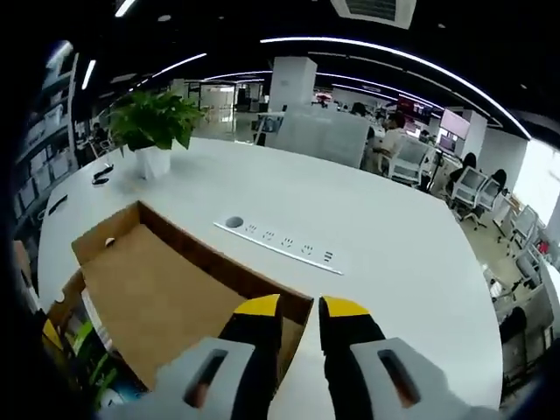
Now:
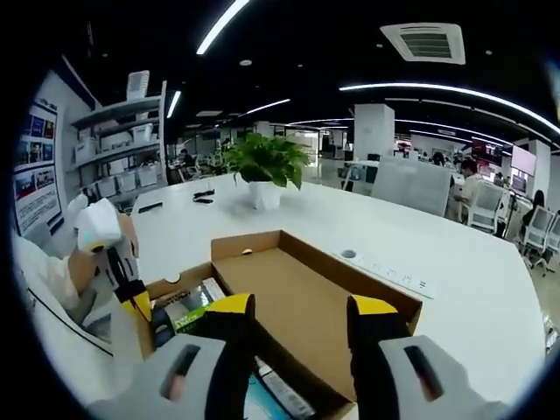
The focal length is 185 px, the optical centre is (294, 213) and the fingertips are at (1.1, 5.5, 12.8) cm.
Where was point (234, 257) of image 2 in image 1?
[102, 252]
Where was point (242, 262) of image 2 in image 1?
[111, 256]
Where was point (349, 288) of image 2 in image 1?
[220, 278]
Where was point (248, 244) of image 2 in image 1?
[106, 233]
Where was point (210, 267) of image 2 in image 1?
[80, 275]
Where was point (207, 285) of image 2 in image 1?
[84, 298]
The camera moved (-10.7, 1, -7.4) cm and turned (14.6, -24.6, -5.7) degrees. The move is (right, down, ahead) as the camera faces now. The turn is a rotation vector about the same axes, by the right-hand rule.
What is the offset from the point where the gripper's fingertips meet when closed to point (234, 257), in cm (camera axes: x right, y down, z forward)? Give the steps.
Match in image 1: (102, 252)
Lens distortion: too large to triangulate
Depth ≈ 31.8 cm
Right of the camera ≈ -11.1 cm
Down from the camera ≈ 8.0 cm
From the fingertips = (right, down, depth) - fingertips = (-11.1, 8.0, 31.8) - (1.1, 5.5, 12.8) = (-12.2, 2.5, 19.0) cm
If I closed now, would that point be between the fingertips? no
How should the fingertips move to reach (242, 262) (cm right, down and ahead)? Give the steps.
Match in image 1: (111, 256)
Lens distortion: too large to triangulate
Depth ≈ 30.9 cm
Right of the camera ≈ -9.1 cm
Down from the camera ≈ 8.7 cm
From the fingertips = (right, down, depth) - fingertips = (-9.1, 8.7, 30.9) - (1.1, 5.5, 12.8) = (-10.2, 3.2, 18.1) cm
If I closed now, would that point be between the fingertips? no
